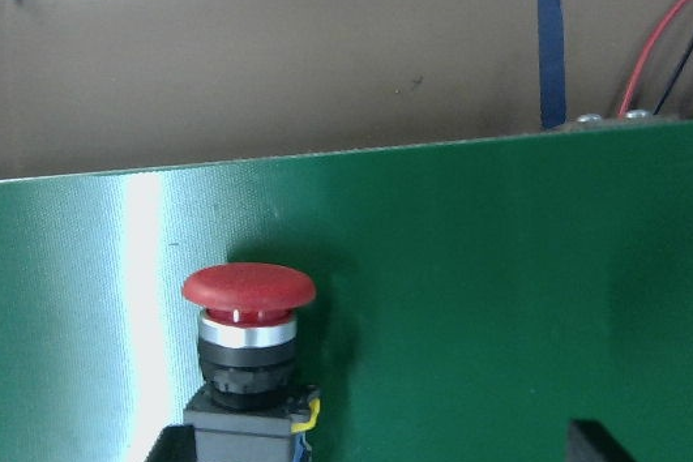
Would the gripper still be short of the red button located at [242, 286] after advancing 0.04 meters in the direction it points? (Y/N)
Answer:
N
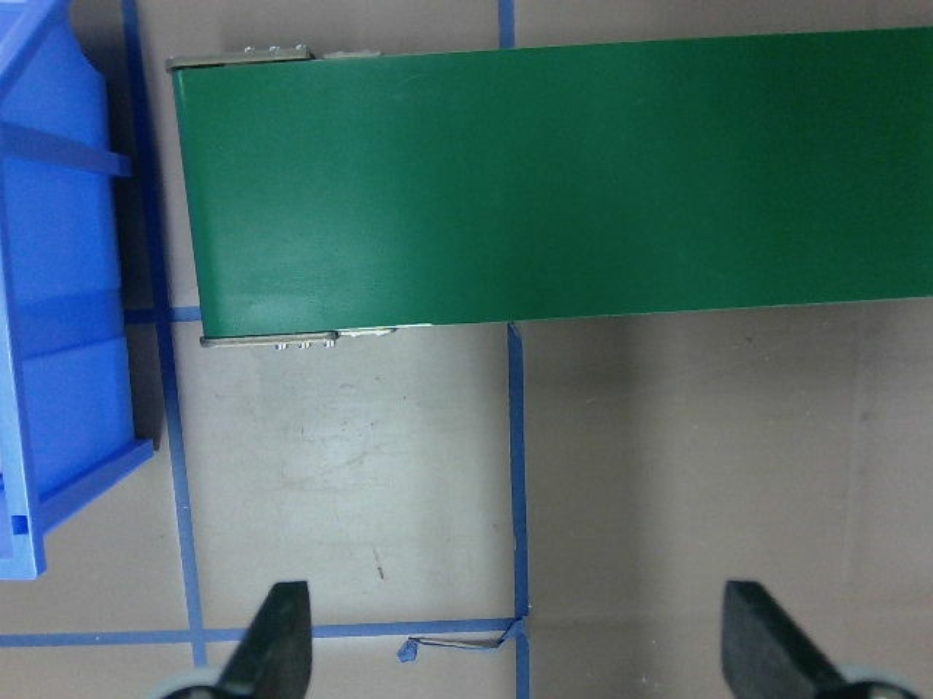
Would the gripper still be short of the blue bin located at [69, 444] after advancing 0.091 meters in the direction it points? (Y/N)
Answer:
Y
